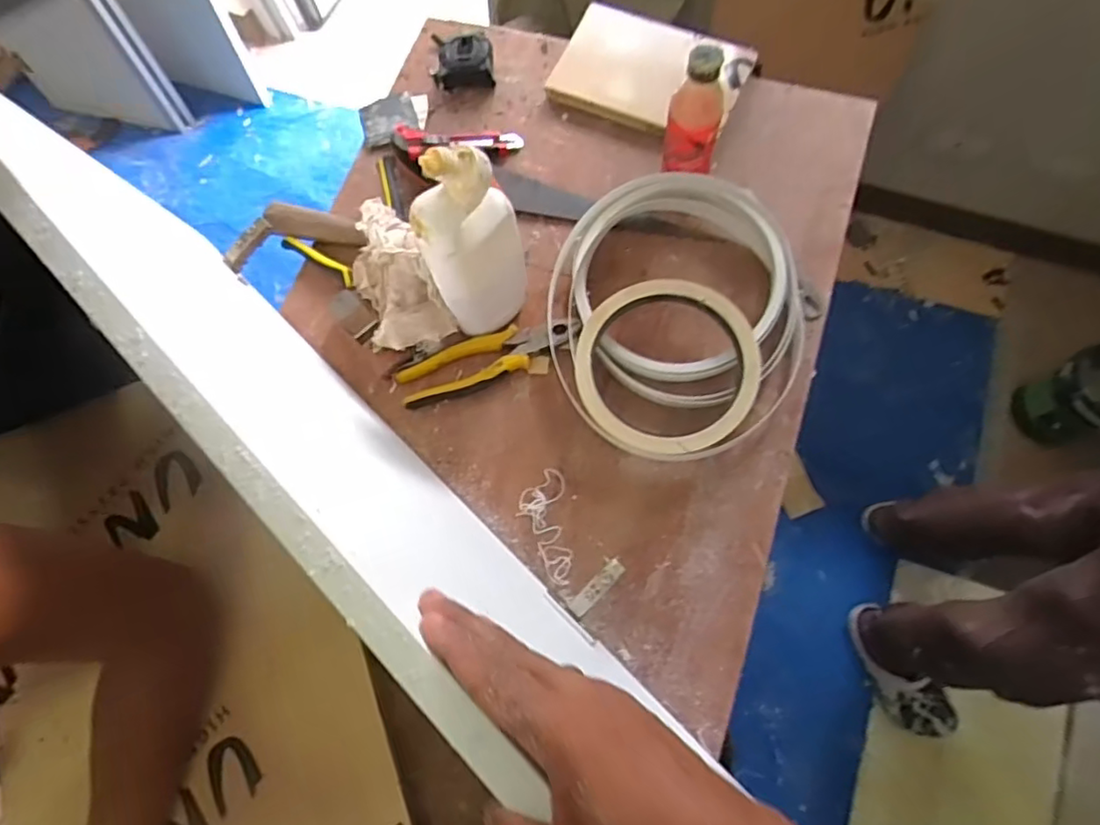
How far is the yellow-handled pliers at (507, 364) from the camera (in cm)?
69.0
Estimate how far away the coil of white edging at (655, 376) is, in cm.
67.8
